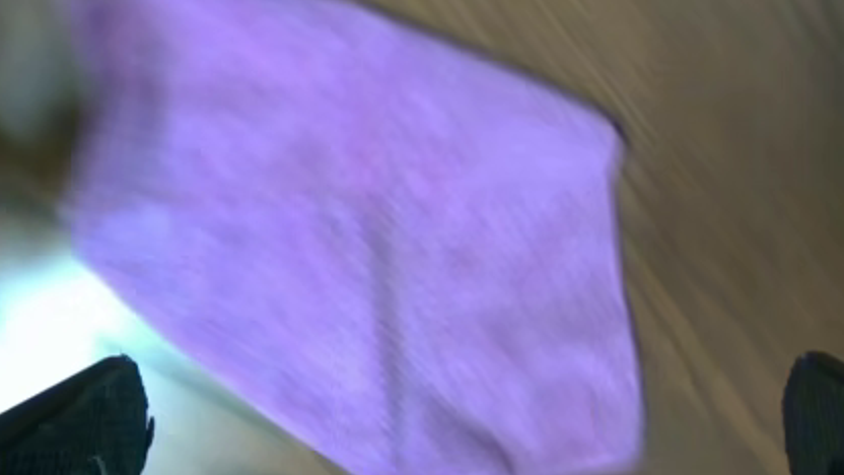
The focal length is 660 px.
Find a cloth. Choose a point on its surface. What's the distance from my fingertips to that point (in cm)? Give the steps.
Where the fingertips would meet: at (453, 405), depth ≈ 9.5 cm
Cloth: at (341, 216), depth ≈ 36.6 cm
Ahead = object depth - fingertip depth = 36.6 - 9.5 = 27.1 cm
Right of the fingertips ≈ -6.2 cm
Down from the fingertips ≈ -0.6 cm
Distance = √(ahead² + right² + down²) = √(27.1² + (-6.2)² + (-0.6)²) = 27.8 cm
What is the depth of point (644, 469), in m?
0.377
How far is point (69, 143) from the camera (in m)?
0.353
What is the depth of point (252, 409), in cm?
35.7
